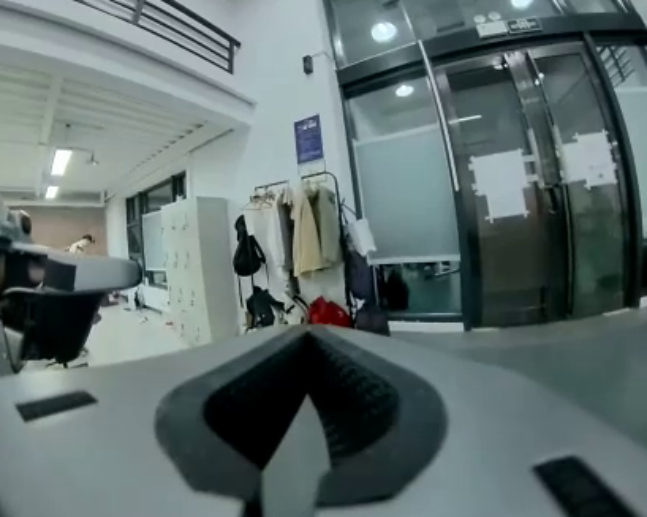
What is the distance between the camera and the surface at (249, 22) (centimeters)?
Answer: 217.6 cm
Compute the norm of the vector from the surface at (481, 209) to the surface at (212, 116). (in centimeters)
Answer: 281.8 cm
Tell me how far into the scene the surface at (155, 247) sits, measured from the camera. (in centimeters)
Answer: 427.3 cm
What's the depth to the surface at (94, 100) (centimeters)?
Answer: 141.9 cm
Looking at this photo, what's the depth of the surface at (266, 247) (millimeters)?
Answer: 2419 mm
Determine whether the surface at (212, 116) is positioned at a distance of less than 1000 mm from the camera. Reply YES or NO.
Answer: NO
